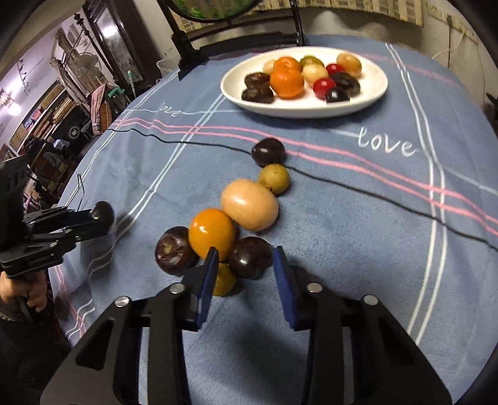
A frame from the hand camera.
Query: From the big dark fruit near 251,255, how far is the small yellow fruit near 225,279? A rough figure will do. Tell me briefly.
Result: 25 millimetres or so.
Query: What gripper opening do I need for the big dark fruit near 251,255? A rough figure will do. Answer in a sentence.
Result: I'd say 28 millimetres.
